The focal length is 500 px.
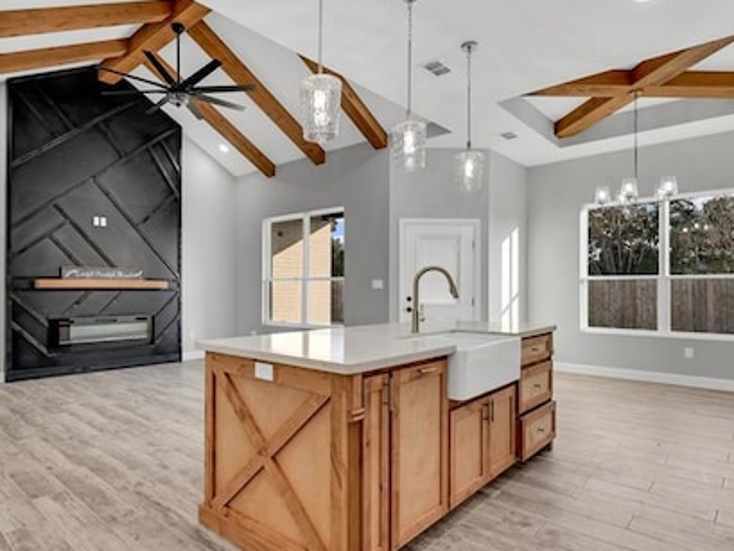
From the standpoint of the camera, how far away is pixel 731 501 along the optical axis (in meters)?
3.08

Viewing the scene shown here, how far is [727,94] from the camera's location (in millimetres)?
5490

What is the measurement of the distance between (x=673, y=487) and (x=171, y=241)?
253 inches

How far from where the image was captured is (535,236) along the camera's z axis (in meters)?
7.55

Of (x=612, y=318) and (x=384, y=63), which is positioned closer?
(x=384, y=63)

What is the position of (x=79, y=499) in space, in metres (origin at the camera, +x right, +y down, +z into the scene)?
(-1.58, 1.23, 2.53)

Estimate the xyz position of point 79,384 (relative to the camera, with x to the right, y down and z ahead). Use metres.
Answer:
(-3.36, 1.28, 5.40)

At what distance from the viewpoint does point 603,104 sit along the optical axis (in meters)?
5.97

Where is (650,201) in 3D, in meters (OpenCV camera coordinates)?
(3.35, -0.88, 6.76)

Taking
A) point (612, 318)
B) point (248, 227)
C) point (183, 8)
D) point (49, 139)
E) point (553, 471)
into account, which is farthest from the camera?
point (248, 227)

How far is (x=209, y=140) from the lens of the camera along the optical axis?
7722 mm

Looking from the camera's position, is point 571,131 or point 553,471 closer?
point 553,471

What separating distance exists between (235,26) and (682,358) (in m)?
6.35

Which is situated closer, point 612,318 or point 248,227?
point 612,318

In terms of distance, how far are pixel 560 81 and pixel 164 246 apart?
541 cm

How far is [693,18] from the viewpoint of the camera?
11.8 ft

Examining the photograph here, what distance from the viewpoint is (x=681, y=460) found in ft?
12.3

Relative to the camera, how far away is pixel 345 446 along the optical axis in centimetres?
186

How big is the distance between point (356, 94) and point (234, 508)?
198 inches

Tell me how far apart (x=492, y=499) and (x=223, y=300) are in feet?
20.5

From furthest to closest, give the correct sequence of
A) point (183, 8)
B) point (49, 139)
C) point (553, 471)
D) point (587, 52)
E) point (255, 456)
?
point (49, 139) → point (183, 8) → point (587, 52) → point (553, 471) → point (255, 456)

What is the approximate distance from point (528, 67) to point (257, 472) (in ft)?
12.2

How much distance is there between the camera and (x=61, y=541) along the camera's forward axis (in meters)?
2.11
